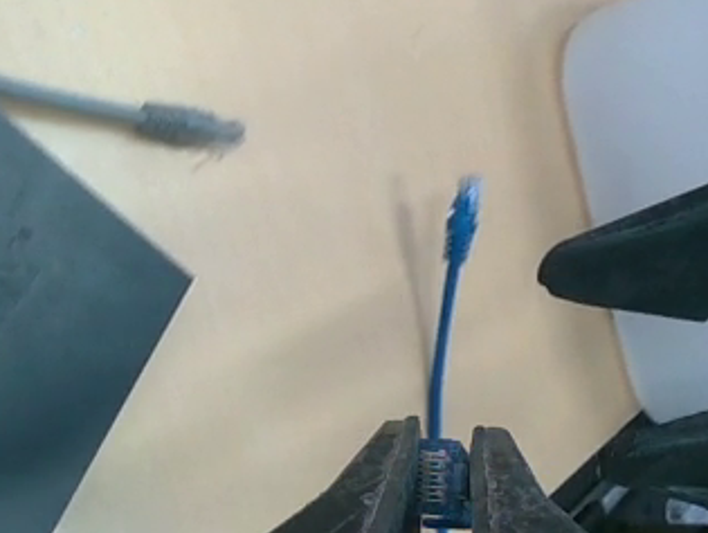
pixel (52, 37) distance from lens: 12.7 inches
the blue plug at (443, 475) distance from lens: 5.4 inches
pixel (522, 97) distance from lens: 21.5 inches
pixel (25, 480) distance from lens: 10.4 inches
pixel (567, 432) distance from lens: 20.4 inches
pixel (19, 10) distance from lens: 12.4 inches
